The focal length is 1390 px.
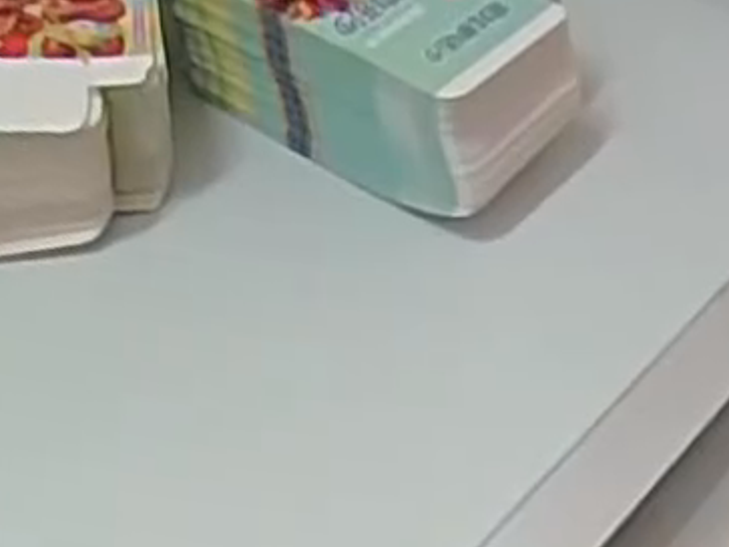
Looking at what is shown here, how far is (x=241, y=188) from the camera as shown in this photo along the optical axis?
47.0 cm

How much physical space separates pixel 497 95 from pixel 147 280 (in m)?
0.138

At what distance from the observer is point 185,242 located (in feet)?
1.545

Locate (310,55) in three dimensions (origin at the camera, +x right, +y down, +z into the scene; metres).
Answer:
(-0.017, -0.070, 0.442)

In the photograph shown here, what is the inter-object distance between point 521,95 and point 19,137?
0.153m

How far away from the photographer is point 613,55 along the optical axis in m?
0.548

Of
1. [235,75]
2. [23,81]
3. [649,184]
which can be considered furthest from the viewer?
[649,184]

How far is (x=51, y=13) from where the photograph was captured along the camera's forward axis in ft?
1.453

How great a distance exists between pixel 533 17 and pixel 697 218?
0.143 meters

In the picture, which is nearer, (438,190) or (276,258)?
(438,190)

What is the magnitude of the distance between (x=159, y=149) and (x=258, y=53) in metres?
0.050

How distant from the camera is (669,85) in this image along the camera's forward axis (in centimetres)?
55.2

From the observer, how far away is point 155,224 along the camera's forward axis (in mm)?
460

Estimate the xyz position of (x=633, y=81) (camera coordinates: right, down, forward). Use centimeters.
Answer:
(10.7, -7.6, 54.5)

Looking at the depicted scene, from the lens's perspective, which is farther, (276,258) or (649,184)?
(649,184)

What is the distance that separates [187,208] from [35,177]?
58mm

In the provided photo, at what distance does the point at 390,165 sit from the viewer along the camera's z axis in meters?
0.450

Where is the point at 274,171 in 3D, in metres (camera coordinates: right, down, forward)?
(-0.031, -0.035, 0.477)

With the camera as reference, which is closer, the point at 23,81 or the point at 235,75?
the point at 23,81

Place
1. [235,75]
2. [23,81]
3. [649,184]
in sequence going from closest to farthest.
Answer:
[23,81], [235,75], [649,184]

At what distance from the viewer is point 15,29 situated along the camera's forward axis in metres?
0.436

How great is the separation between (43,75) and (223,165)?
0.256 feet

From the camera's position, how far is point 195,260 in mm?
476
